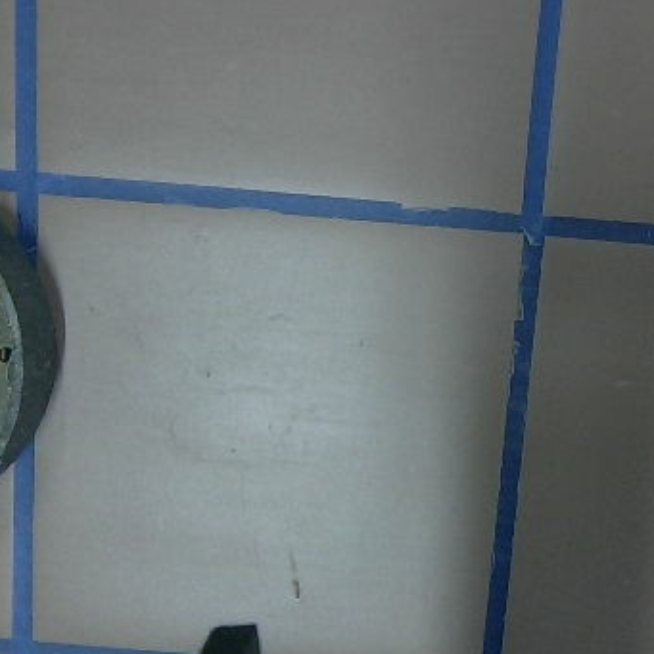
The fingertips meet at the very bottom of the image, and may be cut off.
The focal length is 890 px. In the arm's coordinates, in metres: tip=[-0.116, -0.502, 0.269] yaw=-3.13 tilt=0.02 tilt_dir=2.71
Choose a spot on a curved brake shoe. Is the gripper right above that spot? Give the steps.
Curved brake shoe: at (2, 336)
Spot straight below the gripper: (477, 371)
Offset right in the image ~ -0.220 m
Offset up in the image ~ 0.026 m
Image right, in the arm's axes = (cos(yaw), sin(yaw)) = (cos(-3.13), sin(-3.13)) = (-1.000, -0.012)
Image up, in the arm's axes = (-sin(yaw), cos(yaw)) = (0.012, -1.000)
Move = offset right * image right + offset up * image up = -0.220 * (-1.000, -0.012) + 0.026 * (0.012, -1.000) = (0.220, -0.023) m
New position = tip + move = (-0.116, -0.502) + (0.220, -0.023) = (0.104, -0.525) m
Length of the move = sqrt(0.220**2 + (-0.023)**2) = 0.221 m
Lined up (within 0.02 m)? 0.221 >= 0.02, so no
